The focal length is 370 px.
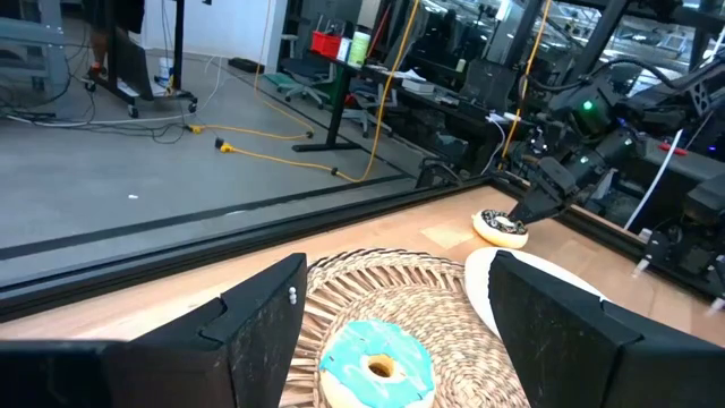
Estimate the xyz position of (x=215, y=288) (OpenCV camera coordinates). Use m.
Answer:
(-0.126, 0.067, 0.306)

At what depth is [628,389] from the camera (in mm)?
57

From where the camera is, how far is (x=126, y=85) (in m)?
2.674

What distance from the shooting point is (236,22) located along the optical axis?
3.872m

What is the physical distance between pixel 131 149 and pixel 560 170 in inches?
92.57

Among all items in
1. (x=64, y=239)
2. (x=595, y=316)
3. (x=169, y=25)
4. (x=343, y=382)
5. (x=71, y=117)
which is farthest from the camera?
(x=169, y=25)

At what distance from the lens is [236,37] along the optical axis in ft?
13.008

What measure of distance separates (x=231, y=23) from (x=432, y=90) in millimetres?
2752

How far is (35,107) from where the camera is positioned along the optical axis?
2.245 m

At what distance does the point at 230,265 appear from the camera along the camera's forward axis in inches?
13.28

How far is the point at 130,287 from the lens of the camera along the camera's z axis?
0.961 feet

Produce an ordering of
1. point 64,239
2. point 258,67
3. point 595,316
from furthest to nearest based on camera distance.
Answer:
point 258,67 > point 64,239 > point 595,316

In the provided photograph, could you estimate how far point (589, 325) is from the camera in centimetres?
6.5

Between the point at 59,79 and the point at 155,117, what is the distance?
567 millimetres

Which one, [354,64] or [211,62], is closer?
[354,64]

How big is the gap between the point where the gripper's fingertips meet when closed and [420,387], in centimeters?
17.0

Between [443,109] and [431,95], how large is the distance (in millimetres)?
145

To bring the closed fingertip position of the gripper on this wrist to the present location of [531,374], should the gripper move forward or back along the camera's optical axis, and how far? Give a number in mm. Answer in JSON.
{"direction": "back", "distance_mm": 26}

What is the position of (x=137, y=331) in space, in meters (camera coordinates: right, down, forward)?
(-0.157, 0.085, 0.251)

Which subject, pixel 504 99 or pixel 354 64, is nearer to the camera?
pixel 354 64

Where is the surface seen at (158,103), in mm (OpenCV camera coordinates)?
(-1629, -818, 2856)

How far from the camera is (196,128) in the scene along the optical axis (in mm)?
2616

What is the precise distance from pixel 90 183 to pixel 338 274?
1914 millimetres

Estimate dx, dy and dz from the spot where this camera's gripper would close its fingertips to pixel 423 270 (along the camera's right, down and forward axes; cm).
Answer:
(5.7, 5.3, 31.7)

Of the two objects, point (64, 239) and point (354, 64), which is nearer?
point (64, 239)

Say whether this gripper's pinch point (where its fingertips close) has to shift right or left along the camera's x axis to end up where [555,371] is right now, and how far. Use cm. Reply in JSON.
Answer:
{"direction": "right", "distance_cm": 2.9}

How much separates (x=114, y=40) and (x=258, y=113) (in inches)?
44.98
